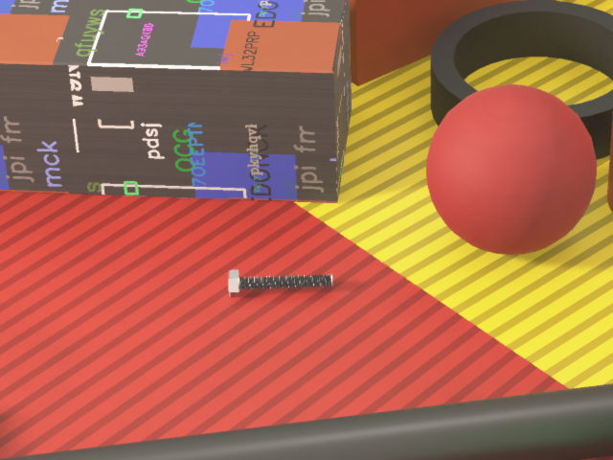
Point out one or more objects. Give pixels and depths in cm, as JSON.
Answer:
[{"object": "bolt", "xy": [275, 282], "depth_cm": 79.8}]

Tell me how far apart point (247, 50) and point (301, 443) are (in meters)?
0.190

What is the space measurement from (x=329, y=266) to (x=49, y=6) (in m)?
0.163

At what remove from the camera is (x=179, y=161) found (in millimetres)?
840

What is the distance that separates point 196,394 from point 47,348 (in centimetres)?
6.5

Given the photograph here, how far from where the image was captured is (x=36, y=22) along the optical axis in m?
0.842

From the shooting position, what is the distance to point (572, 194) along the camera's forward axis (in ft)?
2.560

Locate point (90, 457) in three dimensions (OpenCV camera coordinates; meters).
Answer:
(-0.073, 0.077, 0.694)

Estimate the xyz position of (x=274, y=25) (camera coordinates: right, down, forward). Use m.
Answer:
(-0.013, -0.083, 0.834)

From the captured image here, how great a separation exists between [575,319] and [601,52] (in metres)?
0.174

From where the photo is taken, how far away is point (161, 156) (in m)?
0.840

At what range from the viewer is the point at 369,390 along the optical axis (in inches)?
29.72

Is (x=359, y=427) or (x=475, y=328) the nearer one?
(x=359, y=427)

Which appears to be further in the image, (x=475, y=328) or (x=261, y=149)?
(x=261, y=149)

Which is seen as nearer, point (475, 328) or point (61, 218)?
point (475, 328)

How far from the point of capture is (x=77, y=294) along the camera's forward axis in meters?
0.805

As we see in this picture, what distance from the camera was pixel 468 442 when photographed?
27.62 inches

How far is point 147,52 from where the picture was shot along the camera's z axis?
2.695 feet
